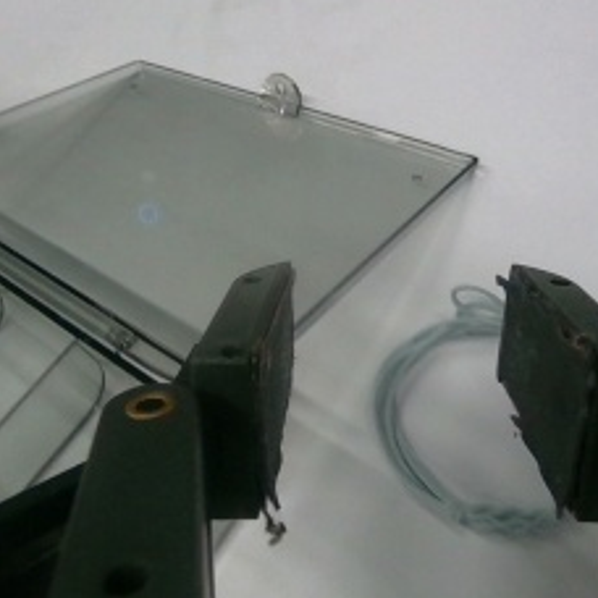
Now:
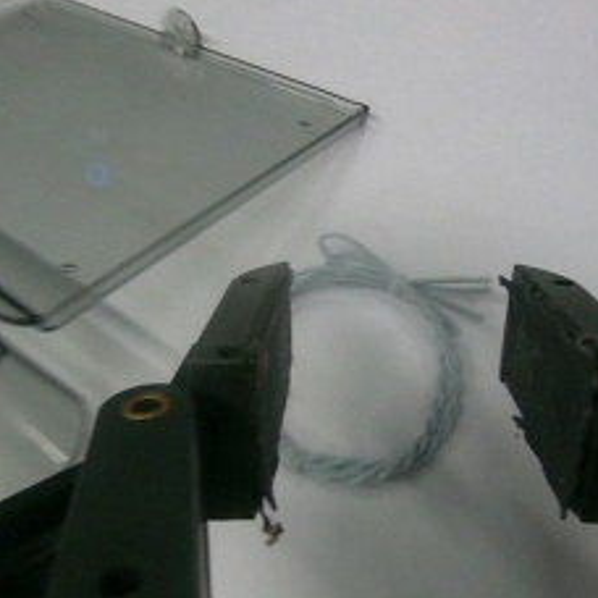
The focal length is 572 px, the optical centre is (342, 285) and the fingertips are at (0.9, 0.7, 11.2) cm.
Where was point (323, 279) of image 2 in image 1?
[459, 330]
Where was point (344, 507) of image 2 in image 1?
[508, 558]
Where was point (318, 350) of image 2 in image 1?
[463, 399]
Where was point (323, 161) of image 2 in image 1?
[440, 214]
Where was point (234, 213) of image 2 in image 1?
[371, 273]
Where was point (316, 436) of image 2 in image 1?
[470, 487]
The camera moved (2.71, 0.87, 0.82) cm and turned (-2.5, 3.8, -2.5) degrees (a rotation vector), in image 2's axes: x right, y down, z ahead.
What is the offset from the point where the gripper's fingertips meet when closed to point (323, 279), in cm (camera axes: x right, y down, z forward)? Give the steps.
In image 1: (459, 330)
Lens distortion: small
Without the rotation = (459, 330) rotated by (2.5, -3.8, 2.5) degrees = (418, 309)
Parallax in x = 418 - 323 = 95 px
Pixels from centre = 418 - 342 = 76 px
Depth = (focal length × move right - pixels from centre × move ahead) / parallax = (572 × 2.71 - 76 × 0.82) / 95 = (1550.12 - 62.32) / 95 = 1487.8 / 95 = 15.7 cm
Right of the camera = (x - centre x) × depth / focal length = (323 - 342) × 15.7 / 572 = -0.5 cm
Down from the camera = (y - centre y) × depth / focal length = (279 - 285) × 15.7 / 572 = -0.2 cm
Offset = (right, down, depth) - fingertips = (-0.5, -0.2, 15.7) - (0.9, 0.7, 11.2) = (-1.4, -0.9, 4.5) cm
If I closed now, would that point be between the fingertips? no
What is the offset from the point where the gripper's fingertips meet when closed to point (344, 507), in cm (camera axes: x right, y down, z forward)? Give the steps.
In image 1: (508, 558)
Lens distortion: small
Without the rotation = (508, 558) rotated by (2.5, -3.8, 2.5) degrees = (454, 530)
Parallax in x = 454 - 344 = 110 px
Pixels from centre = 454 - 342 = 112 px
Depth = (focal length × move right - pixels from centre × move ahead) / parallax = (572 × 2.71 - 112 × 0.82) / 110 = (1550.12 - 91.84) / 110 = 1458.28 / 110 = 13.3 cm
Right of the camera = (x - centre x) × depth / focal length = (344 - 342) × 13.3 / 572 = 0.0 cm
Down from the camera = (y - centre y) × depth / focal length = (507 - 285) × 13.3 / 572 = 5.2 cm
Offset = (right, down, depth) - fingertips = (0.0, 5.2, 13.3) - (0.9, 0.7, 11.2) = (-0.9, 4.5, 2.1) cm
If I closed now, would that point be between the fingertips? no
